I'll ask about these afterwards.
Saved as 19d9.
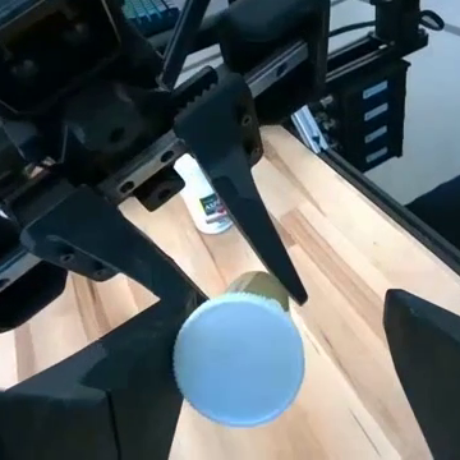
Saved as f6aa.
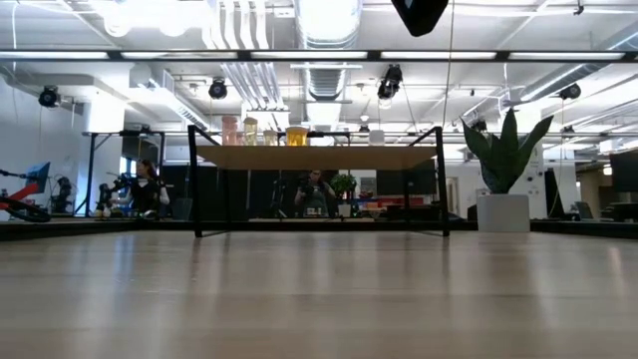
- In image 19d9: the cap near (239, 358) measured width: 1.0 in
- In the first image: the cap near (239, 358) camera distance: 3.2 in
